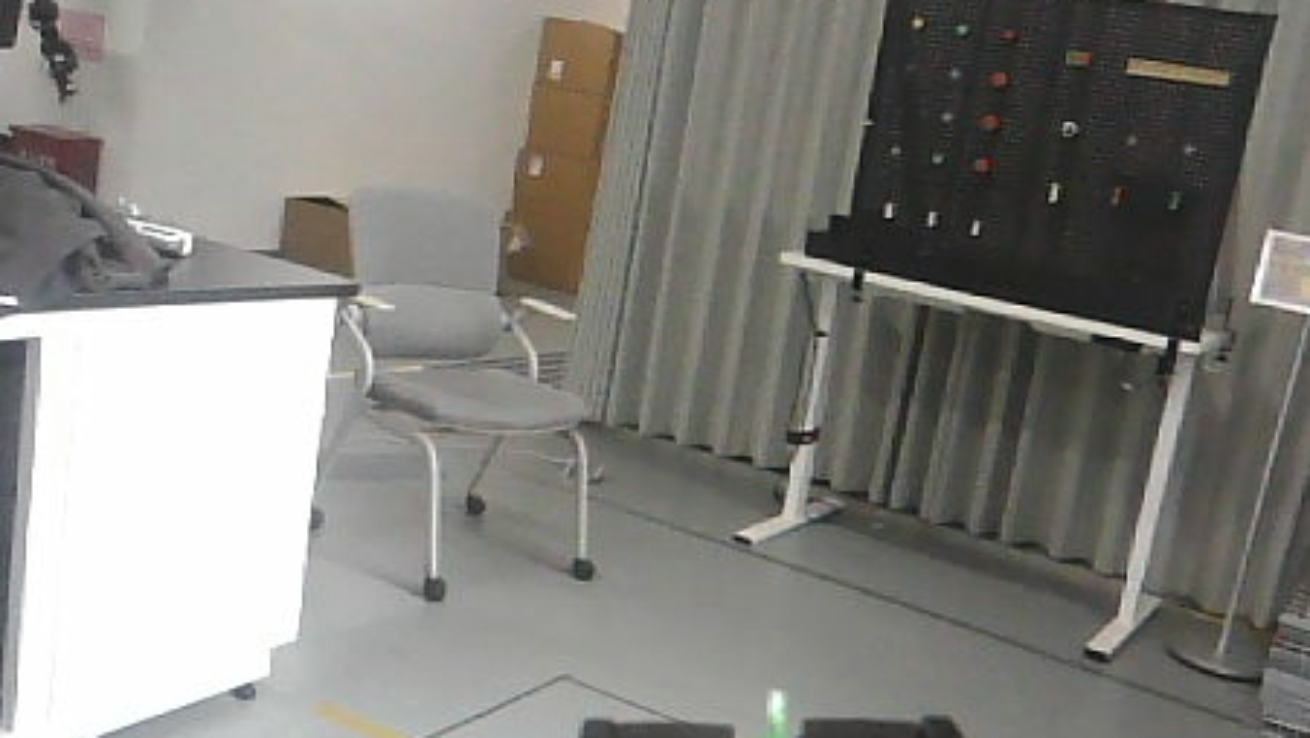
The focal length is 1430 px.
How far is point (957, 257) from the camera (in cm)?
366.5
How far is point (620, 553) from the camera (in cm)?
368.1
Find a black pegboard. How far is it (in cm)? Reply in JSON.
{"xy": [1052, 135], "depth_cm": 351.9}
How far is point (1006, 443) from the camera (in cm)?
430.5
